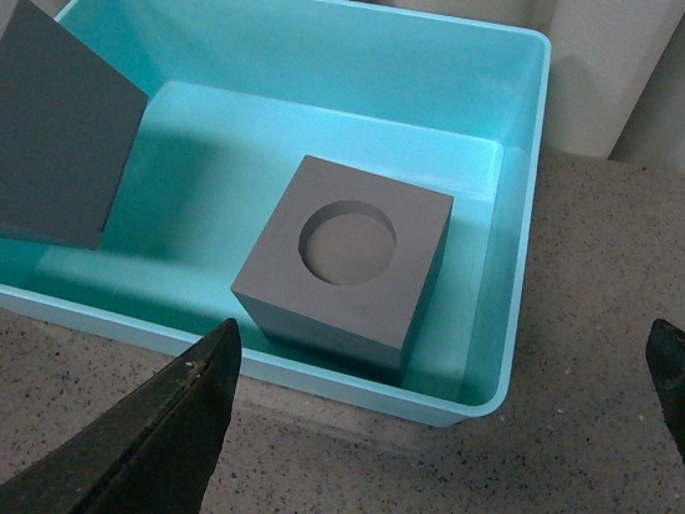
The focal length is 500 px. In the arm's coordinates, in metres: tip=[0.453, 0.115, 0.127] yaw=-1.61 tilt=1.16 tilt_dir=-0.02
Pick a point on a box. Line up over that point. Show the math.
Box: pixel (261, 79)
Going straight down, the gripper lands at: (416, 489)
Offset right in the picture ≈ -0.122 m
Offset up in the picture ≈ 0.289 m
Picture right, in the arm's axes = (cos(yaw), sin(yaw)) = (cos(-1.61), sin(-1.61)) = (-0.039, -0.999)
Picture up, in the arm's axes = (-sin(yaw), cos(yaw)) = (0.999, -0.039)
Move = offset right × picture right + offset up × picture up = -0.122 × (-0.039, -0.999) + 0.289 × (0.999, -0.039) = (0.293, 0.111) m
Goal = tip + move = (0.453, 0.115) + (0.293, 0.111) = (0.746, 0.226) m
Length of the move = √(0.293² + 0.111²) = 0.313 m
Lined up to begin with (within 0.02 m)? 0.313 ≥ 0.02, so no
